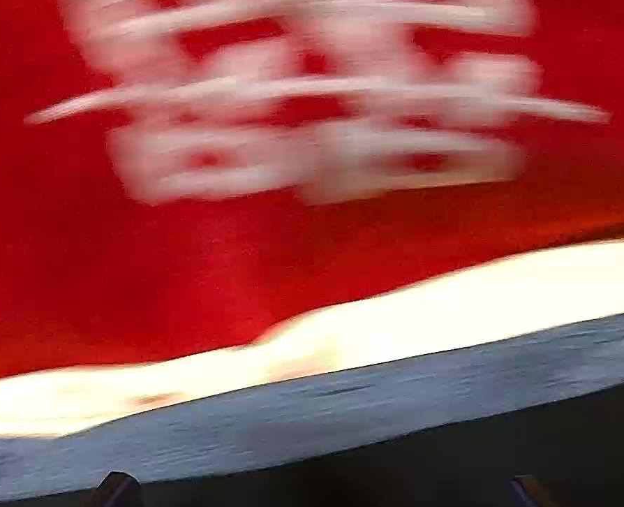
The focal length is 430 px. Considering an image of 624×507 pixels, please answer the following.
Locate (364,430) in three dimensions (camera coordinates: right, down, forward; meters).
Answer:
(0.022, 0.072, 0.164)

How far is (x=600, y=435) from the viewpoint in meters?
0.145

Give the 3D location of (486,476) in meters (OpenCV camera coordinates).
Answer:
(0.072, 0.087, 0.145)

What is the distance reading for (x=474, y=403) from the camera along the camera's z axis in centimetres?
16.4

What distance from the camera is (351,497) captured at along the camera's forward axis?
0.148m

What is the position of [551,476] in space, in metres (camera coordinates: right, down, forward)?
(0.100, 0.086, 0.138)

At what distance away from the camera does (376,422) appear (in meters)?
0.166

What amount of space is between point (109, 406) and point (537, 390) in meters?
0.201

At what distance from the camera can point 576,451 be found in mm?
143

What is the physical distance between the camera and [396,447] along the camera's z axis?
15.9 cm

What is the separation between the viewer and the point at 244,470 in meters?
0.160

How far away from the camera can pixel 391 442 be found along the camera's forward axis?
0.528ft

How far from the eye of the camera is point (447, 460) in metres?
0.152
